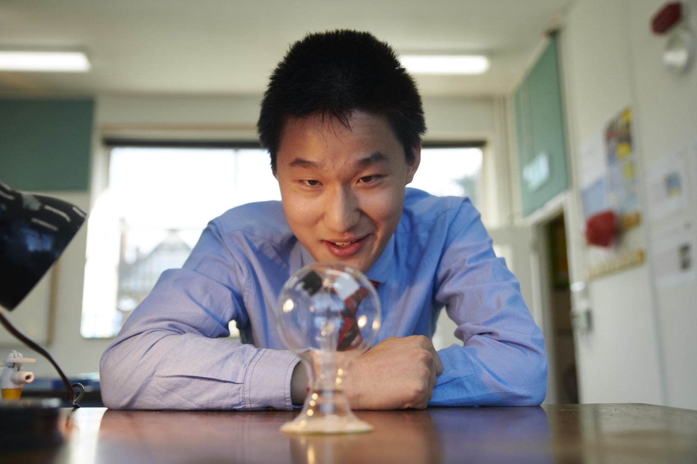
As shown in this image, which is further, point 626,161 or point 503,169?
point 503,169

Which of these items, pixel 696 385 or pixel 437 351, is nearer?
pixel 437 351

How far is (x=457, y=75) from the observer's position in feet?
15.4

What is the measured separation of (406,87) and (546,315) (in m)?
3.58

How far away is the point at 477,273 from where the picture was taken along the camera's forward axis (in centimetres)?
115

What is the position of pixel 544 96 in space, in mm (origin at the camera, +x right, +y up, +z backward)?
(1385, 955, -4219)

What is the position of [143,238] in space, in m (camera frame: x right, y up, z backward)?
(-1.72, -0.05, -4.97)

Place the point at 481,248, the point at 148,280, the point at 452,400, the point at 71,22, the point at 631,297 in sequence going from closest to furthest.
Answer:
the point at 452,400 < the point at 481,248 < the point at 631,297 < the point at 71,22 < the point at 148,280

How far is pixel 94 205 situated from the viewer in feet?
16.2

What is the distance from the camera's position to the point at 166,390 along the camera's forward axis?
88cm

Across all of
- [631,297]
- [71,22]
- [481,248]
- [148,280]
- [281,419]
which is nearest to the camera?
[281,419]

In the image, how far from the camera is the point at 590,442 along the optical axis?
0.46 metres

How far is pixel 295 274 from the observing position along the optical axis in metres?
0.56

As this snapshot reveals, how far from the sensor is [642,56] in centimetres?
287

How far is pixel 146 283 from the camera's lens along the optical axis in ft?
16.0

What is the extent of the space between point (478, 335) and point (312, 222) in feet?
1.16

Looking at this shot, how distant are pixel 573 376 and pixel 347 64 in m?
4.21

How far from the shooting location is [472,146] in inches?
212

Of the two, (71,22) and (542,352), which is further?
(71,22)

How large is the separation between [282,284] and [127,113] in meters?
4.32

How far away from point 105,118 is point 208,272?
4.36 m

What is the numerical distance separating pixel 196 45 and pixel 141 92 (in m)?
1.00

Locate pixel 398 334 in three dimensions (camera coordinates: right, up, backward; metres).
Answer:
(0.10, -0.20, -1.19)
